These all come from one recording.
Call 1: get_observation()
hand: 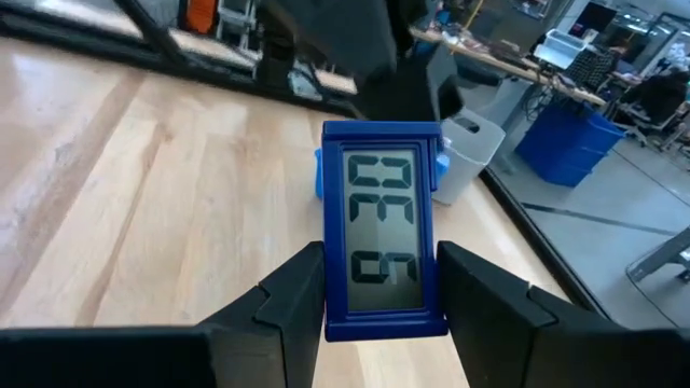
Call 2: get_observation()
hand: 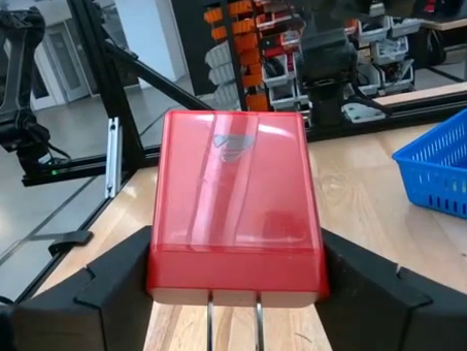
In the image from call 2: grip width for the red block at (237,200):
4 centimeters
